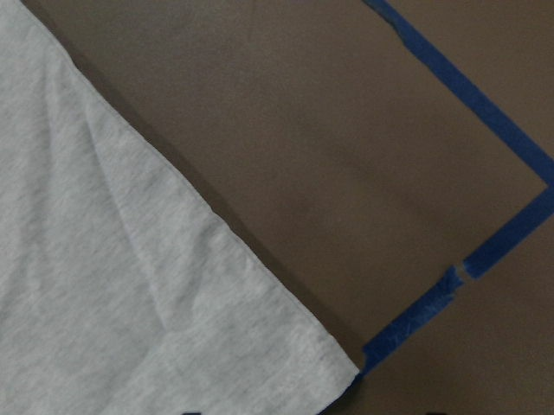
distance camera to the surface at column 225, row 326	18.9cm
depth to the surface at column 489, row 375	17.5cm
straight-line distance the surface at column 158, row 143 to the surface at column 30, row 115	7.7cm
the surface at column 30, row 115 camera range	22.3cm
depth to the surface at column 454, row 332	18.0cm
viewer distance to the surface at column 138, row 214	20.4cm
the surface at column 158, row 143 or the surface at column 460, row 328 farther away	The surface at column 158, row 143
